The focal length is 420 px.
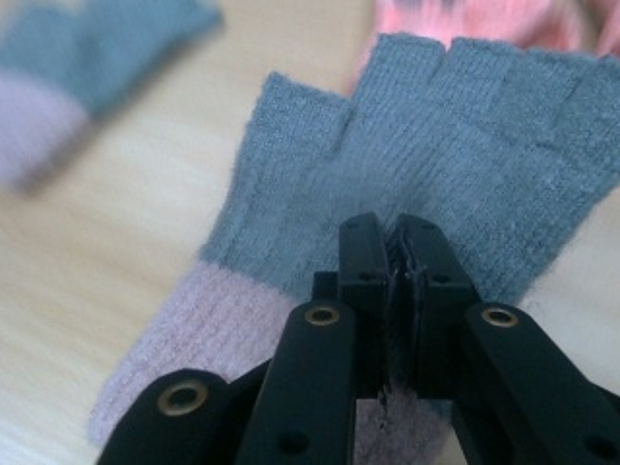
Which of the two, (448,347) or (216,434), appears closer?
(216,434)

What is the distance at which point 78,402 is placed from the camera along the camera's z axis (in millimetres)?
163

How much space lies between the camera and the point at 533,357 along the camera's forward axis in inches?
2.28

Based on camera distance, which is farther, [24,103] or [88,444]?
[24,103]

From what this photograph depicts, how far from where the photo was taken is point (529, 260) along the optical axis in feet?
0.327

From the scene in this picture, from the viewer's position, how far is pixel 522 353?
5.9 cm

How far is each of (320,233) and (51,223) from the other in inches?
5.97

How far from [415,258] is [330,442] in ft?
0.146

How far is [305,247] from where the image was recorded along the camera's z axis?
10.9 centimetres

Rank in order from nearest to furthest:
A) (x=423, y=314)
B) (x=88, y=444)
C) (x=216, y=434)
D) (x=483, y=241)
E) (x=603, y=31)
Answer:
1. (x=216, y=434)
2. (x=423, y=314)
3. (x=483, y=241)
4. (x=88, y=444)
5. (x=603, y=31)

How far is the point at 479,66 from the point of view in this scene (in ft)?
0.372

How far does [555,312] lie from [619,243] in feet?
0.158

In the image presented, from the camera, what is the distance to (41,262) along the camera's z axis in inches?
7.56

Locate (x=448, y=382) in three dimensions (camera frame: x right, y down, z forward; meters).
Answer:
(0.025, 0.028, 0.075)

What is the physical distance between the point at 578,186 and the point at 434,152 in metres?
0.035

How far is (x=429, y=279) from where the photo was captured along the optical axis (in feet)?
0.245

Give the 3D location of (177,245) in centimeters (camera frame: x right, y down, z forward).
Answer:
(-5.8, 0.6, 19.1)
